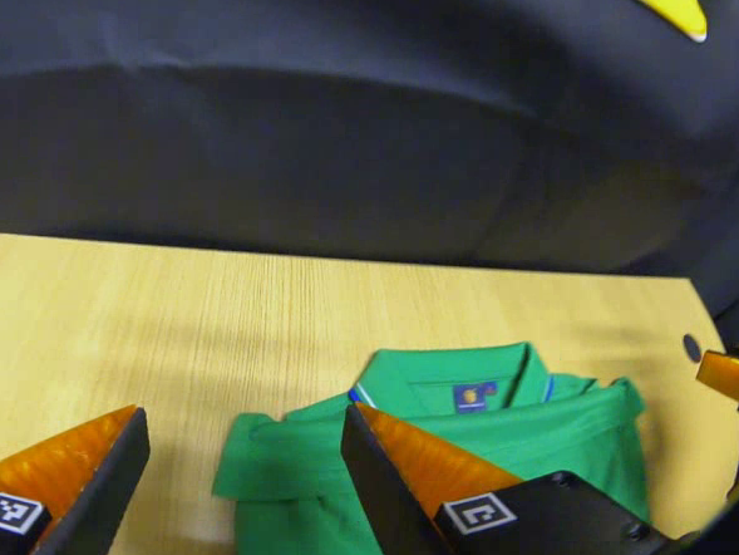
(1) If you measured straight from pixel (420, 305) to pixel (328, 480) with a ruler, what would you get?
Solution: 18.3 centimeters.
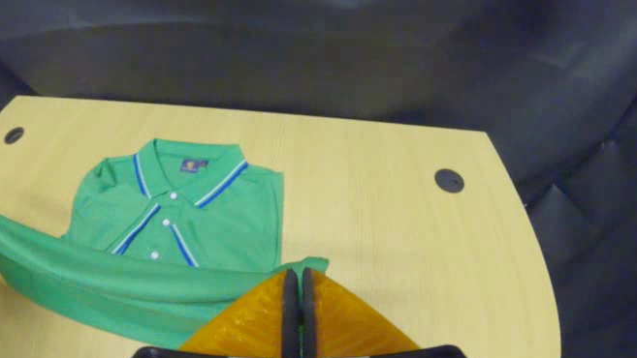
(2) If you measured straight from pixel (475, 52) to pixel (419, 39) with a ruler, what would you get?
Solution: 10.9 centimeters.
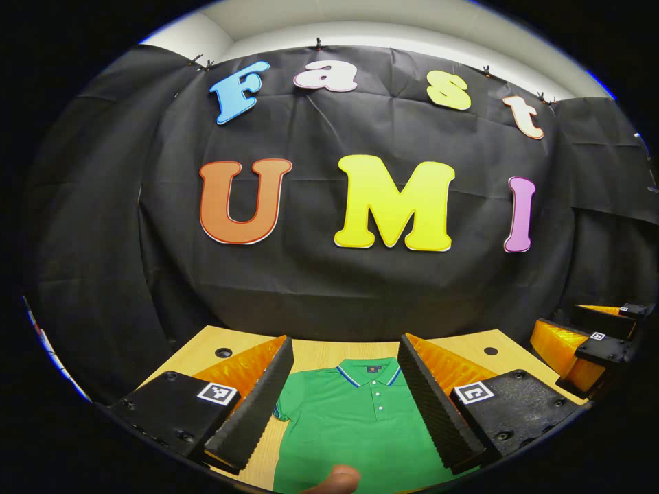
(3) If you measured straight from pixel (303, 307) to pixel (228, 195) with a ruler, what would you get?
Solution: 45.3 centimeters.
